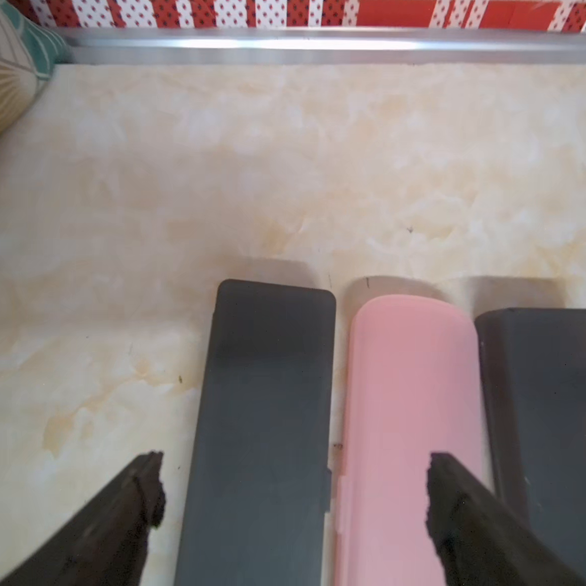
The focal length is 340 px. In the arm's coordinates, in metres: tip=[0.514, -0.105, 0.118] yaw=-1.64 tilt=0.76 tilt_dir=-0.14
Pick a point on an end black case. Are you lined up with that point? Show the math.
End black case: pixel (263, 399)
Where the gripper would land if it went straight down: (279, 433)
Offset right in the picture ≈ -0.008 m
Offset up in the picture ≈ 0.015 m
Picture right, in the arm's axes = (cos(yaw), sin(yaw)) = (cos(-1.64), sin(-1.64)) = (-0.069, -0.998)
Picture up, in the arm's axes = (-sin(yaw), cos(yaw)) = (0.998, -0.069)
Move = offset right * picture right + offset up * picture up = -0.008 * (-0.069, -0.998) + 0.015 * (0.998, -0.069) = (0.016, 0.007) m
New position = tip + move = (0.514, -0.105) + (0.016, 0.007) = (0.530, -0.098) m
Length of the move = sqrt(0.016^2 + 0.007^2) = 0.017 m
Lined up (within 0.02 m)? 0.017 < 0.02, so yes
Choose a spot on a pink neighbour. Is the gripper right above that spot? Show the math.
Pink neighbour: pixel (404, 399)
Where the gripper would land if it went straight down: (279, 433)
Offset right in the picture ≈ 0.070 m
Offset up in the picture ≈ 0.015 m
Picture right, in the arm's axes = (cos(yaw), sin(yaw)) = (cos(-1.64), sin(-1.64)) = (-0.069, -0.998)
Picture up, in the arm's axes = (-sin(yaw), cos(yaw)) = (0.998, -0.069)
Move = offset right * picture right + offset up * picture up = 0.070 * (-0.069, -0.998) + 0.015 * (0.998, -0.069) = (0.010, -0.071) m
New position = tip + move = (0.514, -0.105) + (0.010, -0.071) = (0.524, -0.176) m
Length of the move = sqrt(0.010^2 + (-0.071)^2) = 0.072 m
Lined up (within 0.02 m)? 0.072 >= 0.02, so no
